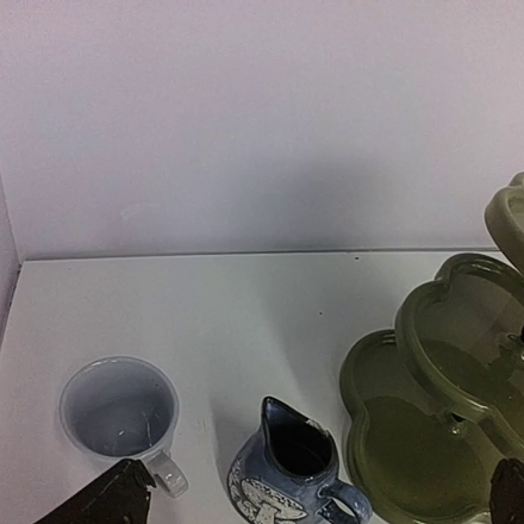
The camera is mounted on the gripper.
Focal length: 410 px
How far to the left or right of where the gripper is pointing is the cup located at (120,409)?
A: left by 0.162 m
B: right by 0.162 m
A: left by 0.162 m
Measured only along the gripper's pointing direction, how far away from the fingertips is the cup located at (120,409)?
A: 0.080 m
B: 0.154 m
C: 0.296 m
B: 0.154 m
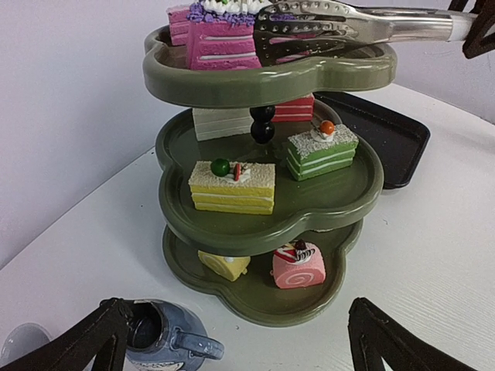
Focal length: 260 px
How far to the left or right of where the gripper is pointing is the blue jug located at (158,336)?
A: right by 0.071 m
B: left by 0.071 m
B: left by 0.071 m
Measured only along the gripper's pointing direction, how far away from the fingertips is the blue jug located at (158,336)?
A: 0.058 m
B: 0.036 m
A: 0.058 m
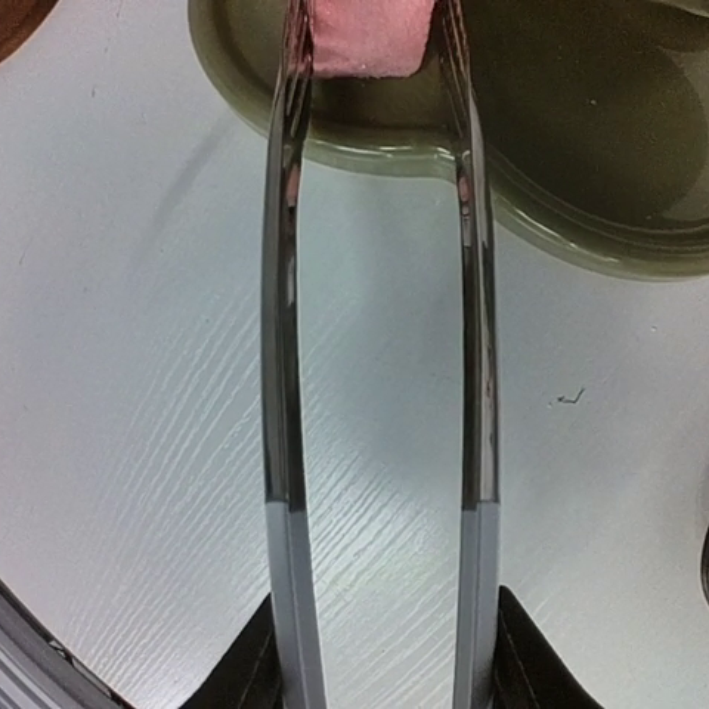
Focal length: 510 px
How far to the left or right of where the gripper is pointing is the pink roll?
left by 0.005 m
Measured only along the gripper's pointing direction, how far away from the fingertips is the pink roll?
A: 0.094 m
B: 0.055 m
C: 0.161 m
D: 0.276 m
A: 0.094 m
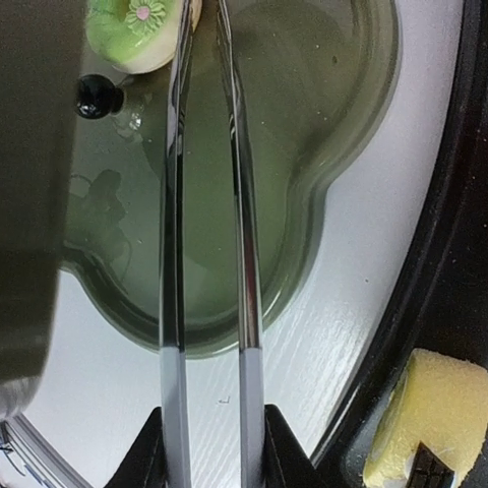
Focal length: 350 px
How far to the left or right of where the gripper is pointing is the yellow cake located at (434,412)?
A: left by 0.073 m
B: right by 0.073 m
B: right by 0.073 m
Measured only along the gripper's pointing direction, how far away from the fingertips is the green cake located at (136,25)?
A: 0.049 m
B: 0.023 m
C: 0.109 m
C: 0.109 m
